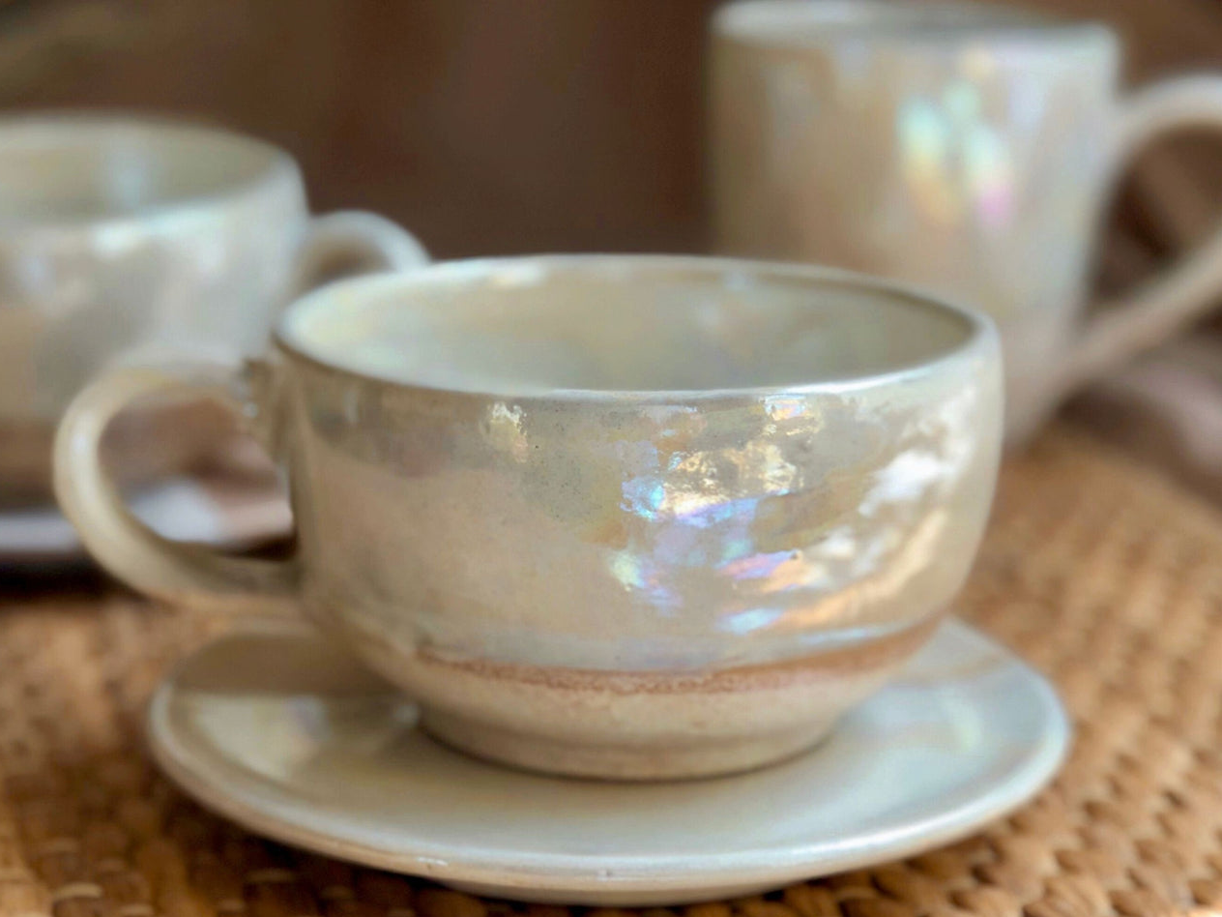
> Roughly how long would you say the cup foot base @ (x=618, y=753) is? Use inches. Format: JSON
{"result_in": 2.2}
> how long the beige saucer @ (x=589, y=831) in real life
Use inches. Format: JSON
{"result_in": 4.8}
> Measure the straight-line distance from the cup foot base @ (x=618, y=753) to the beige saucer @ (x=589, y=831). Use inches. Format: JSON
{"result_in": 0.7}
